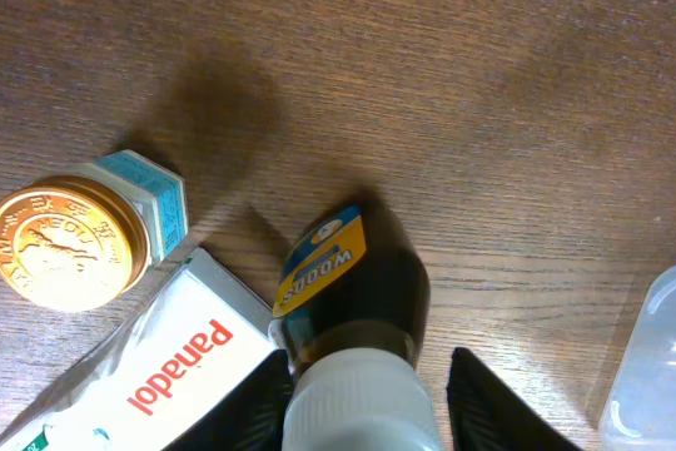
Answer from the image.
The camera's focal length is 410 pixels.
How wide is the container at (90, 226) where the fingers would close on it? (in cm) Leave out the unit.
4

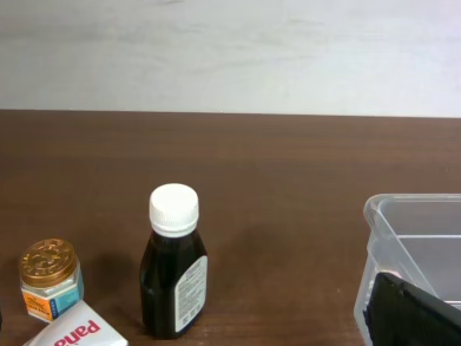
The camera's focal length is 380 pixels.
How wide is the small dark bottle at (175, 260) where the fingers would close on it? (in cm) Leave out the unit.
4

